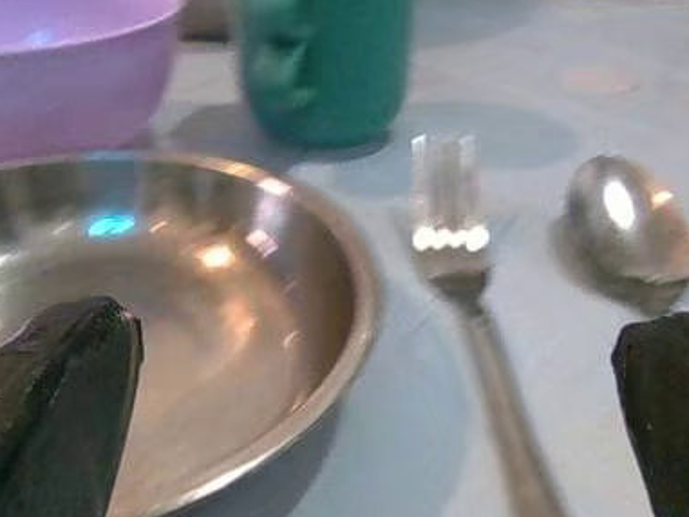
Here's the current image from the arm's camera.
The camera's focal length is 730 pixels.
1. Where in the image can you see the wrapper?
I'd need a view that shows the wrapper, and this one doesn't.
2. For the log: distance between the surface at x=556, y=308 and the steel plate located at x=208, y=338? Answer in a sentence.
The steel plate located at x=208, y=338 lies at a distance from the surface at x=556, y=308 of about 10.8 cm.
